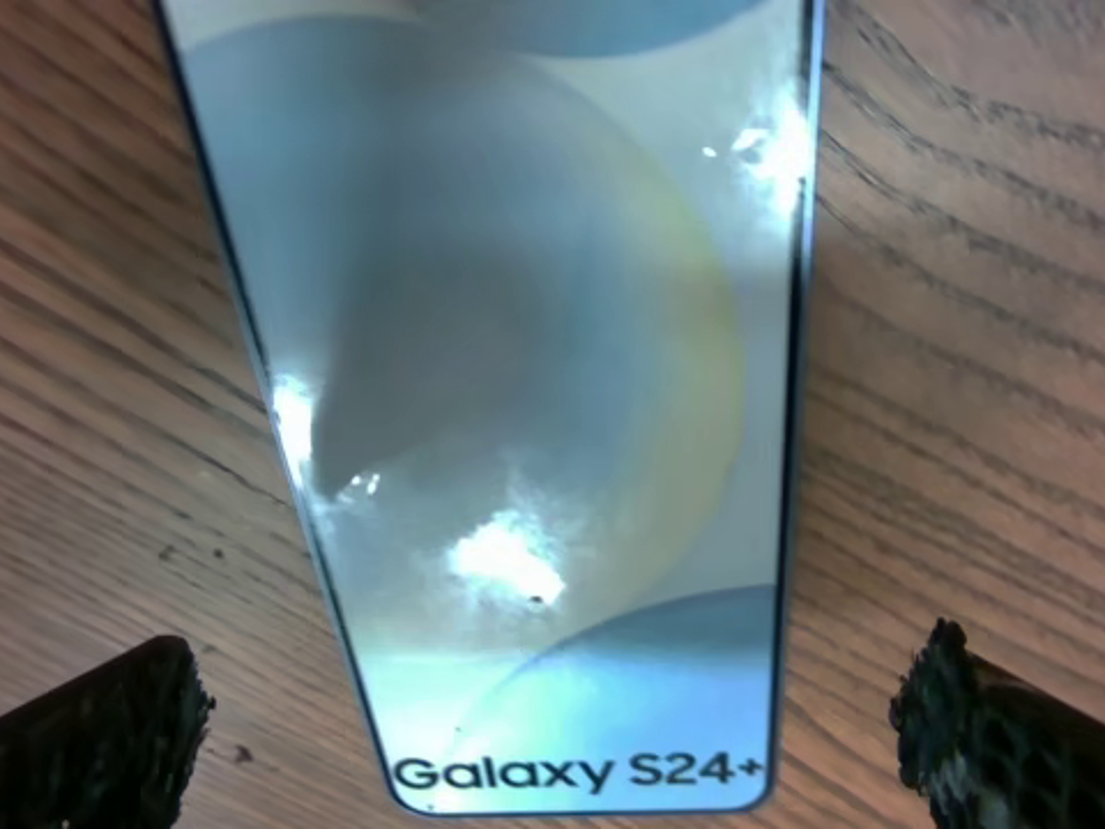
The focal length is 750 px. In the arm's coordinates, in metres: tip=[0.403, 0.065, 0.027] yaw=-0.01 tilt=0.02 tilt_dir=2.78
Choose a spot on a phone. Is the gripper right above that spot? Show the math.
Phone: pixel (509, 171)
Going straight down, the gripper lands at: (563, 565)
Error right in the picture ≈ -0.007 m
Error up in the picture ≈ 0.059 m
Picture right, in the arm's axes = (cos(yaw), sin(yaw)) = (cos(-0.01), sin(-0.01)) = (1.000, -0.010)
Picture up, in the arm's axes = (-sin(yaw), cos(yaw)) = (0.010, 1.000)
Move = error right * picture right + error up * picture up = -0.007 * (1.000, -0.010) + 0.059 * (0.010, 1.000) = (-0.006, 0.059) m
New position = tip + move = (0.403, 0.065) + (-0.006, 0.059) = (0.397, 0.124) m
Length of the move = sqrt((-0.006)^2 + 0.059^2) = 0.059 m
Lined up (within 0.02 m)? 0.059 >= 0.02, so no
